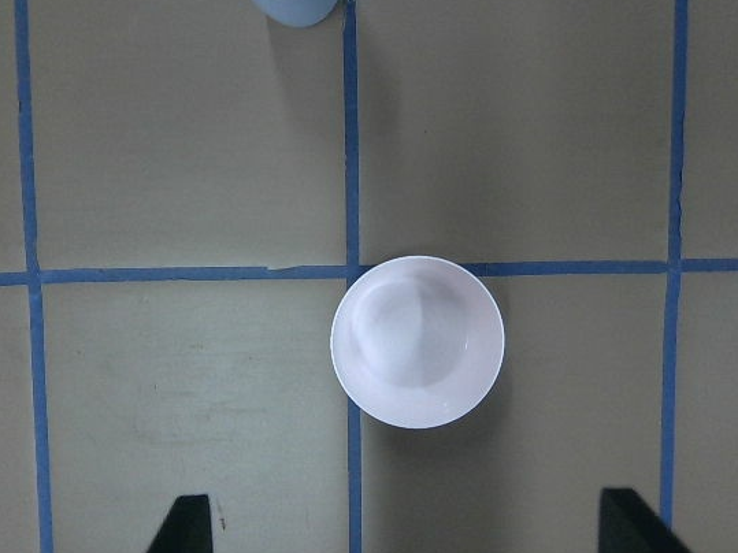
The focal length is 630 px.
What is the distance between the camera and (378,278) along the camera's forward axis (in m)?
0.461

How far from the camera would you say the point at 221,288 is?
1.558 feet

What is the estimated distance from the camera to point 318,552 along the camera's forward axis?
1.616 feet

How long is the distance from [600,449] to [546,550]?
9.0 centimetres

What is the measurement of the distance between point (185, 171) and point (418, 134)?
174 millimetres

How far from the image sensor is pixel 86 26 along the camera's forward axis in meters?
0.458

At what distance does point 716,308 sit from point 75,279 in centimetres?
48.3

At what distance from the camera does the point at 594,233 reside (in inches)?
18.83

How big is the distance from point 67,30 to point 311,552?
43.3 centimetres

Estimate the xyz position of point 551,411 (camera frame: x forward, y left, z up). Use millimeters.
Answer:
(488, -139, -103)

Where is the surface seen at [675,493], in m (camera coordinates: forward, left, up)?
(0.495, -0.236, -0.168)

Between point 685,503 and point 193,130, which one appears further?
point 685,503

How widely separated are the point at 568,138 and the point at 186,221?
11.39 inches

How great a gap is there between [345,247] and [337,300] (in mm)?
41

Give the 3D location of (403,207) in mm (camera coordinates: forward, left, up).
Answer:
(474, -25, 52)

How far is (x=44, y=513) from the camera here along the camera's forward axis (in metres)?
0.485

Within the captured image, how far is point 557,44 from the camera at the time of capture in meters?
0.467

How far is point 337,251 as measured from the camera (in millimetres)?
475

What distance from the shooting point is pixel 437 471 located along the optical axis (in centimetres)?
49.0

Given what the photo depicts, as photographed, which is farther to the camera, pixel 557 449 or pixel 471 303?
pixel 557 449
